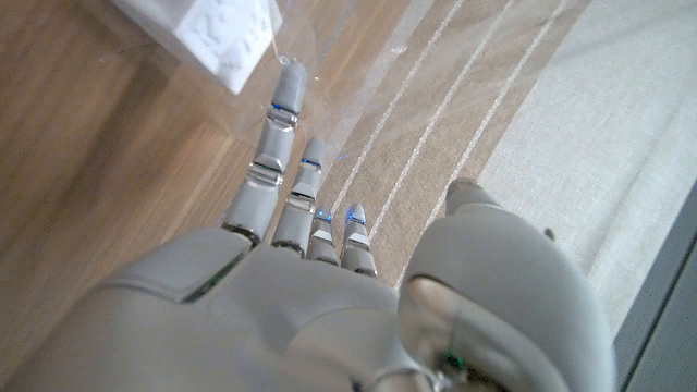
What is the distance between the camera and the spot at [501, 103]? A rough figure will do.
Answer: Roughly 60 cm
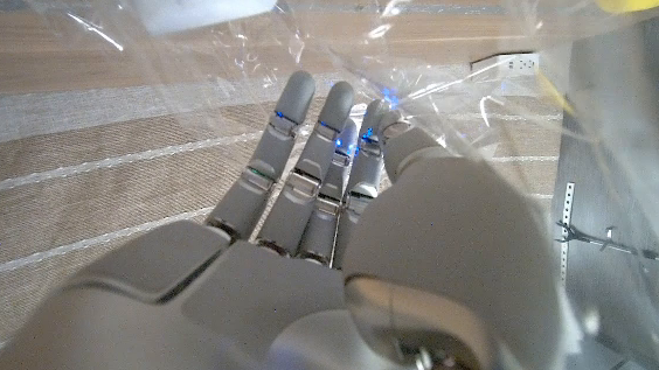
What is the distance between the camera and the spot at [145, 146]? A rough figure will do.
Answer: Roughly 44 cm
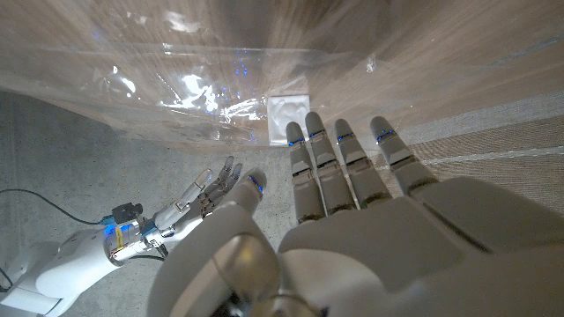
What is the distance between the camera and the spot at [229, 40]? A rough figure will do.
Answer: Roughly 13 cm
